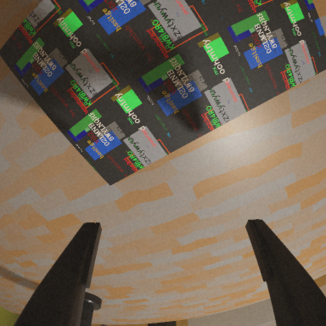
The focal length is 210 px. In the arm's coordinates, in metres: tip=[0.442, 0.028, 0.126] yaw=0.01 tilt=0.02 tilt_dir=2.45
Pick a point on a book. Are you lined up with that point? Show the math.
Book: pixel (159, 69)
Spot straight below the gripper: (169, 148)
Offset right in the picture ≈ -0.009 m
Offset up in the picture ≈ 0.071 m
Picture right, in the arm's axes = (cos(yaw), sin(yaw)) = (cos(0.01), sin(0.01)) = (1.000, 0.010)
Picture up, in the arm's axes = (-sin(yaw), cos(yaw)) = (-0.010, 1.000)
Move = offset right · picture right + offset up · picture up = -0.009 · (1.000, 0.010) + 0.071 · (-0.010, 1.000) = (-0.010, 0.071) m
New position = tip + move = (0.442, 0.028) + (-0.010, 0.071) = (0.432, 0.099) m
Distance to move = √((-0.010)² + 0.071²) = 0.072 m
Lined up (within 0.02 m)? 0.072 ≥ 0.02, so no
